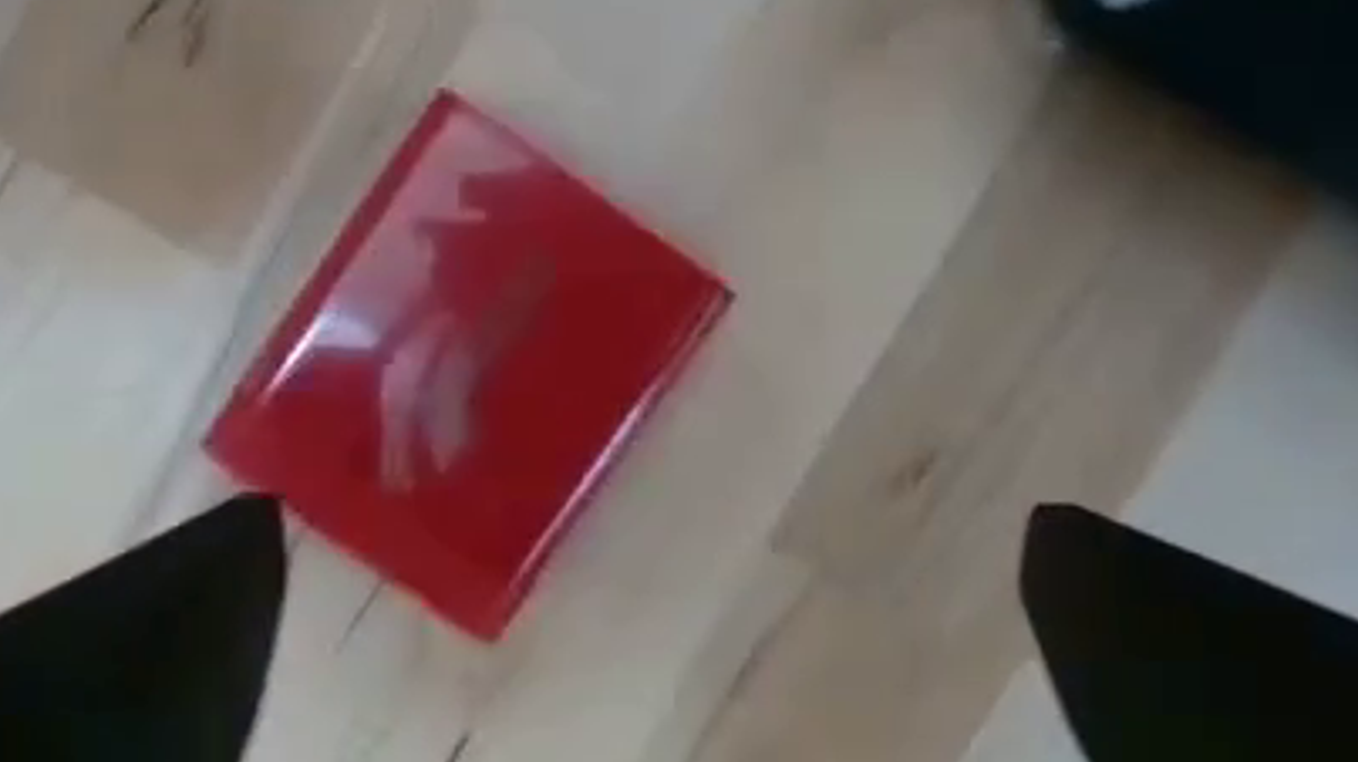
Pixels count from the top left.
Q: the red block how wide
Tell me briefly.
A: I'd say 0.044 m.
